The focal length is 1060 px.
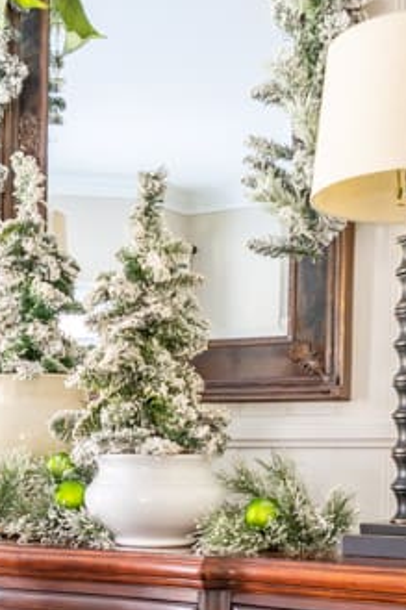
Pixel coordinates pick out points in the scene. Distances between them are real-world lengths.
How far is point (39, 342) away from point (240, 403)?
418mm

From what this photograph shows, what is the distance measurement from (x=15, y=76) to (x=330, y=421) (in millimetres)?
1066

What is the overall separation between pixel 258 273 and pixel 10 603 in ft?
2.69

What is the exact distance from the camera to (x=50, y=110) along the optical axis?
2437 mm

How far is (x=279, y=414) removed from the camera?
6.88 ft

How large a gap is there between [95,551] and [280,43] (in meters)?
1.07

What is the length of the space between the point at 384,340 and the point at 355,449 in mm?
213

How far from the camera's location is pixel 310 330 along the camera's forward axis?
2.05 meters

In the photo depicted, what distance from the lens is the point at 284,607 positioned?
1.49 metres

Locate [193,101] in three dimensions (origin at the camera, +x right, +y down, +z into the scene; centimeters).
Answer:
(-2, -41, 223)

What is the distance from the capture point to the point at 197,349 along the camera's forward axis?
71.6 inches

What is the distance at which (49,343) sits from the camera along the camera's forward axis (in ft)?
6.79

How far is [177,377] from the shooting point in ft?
5.83

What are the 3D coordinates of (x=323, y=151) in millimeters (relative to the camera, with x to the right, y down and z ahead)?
(179, -225, 1646)

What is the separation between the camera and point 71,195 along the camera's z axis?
2.38 m

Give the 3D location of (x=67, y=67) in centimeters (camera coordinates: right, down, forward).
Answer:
(-30, -52, 243)

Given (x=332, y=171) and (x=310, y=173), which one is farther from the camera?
(x=310, y=173)

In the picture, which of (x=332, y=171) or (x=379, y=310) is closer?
(x=332, y=171)

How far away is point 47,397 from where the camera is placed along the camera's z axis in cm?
202

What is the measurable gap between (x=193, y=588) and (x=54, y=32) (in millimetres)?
1407
